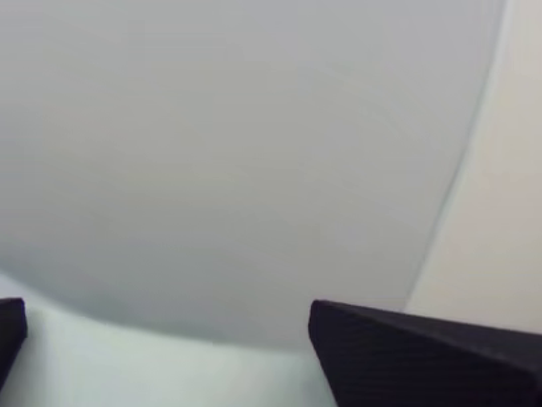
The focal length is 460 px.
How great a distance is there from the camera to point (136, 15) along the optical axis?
28.1 cm

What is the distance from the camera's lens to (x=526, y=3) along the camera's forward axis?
1.723 ft

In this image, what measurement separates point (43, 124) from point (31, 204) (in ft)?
0.191

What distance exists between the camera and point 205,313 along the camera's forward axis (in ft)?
1.320

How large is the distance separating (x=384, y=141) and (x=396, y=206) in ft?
0.271

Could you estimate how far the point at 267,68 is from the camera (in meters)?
0.351

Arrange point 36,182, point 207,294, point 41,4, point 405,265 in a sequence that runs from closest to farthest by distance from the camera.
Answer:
point 41,4, point 36,182, point 207,294, point 405,265

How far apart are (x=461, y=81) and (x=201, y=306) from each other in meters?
0.384

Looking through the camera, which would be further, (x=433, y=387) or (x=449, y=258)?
(x=449, y=258)

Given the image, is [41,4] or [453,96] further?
[453,96]

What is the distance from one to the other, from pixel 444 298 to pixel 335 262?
0.263 m

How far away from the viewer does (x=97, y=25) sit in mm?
270

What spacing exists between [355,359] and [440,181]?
0.482 metres

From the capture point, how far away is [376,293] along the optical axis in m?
0.532

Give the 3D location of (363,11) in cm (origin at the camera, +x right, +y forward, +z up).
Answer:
(9.0, 38.4, 17.1)

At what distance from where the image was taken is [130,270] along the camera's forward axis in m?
0.348

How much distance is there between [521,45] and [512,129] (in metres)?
0.120

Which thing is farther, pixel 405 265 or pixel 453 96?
pixel 405 265

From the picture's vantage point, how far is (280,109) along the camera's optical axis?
1.221ft

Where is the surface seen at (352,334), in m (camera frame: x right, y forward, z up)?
(0.017, 0.089, -0.026)

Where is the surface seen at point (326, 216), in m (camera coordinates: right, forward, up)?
(0.054, 0.440, -0.012)

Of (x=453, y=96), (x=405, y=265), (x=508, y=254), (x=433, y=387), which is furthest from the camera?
(x=508, y=254)

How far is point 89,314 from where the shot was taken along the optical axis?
34.1cm
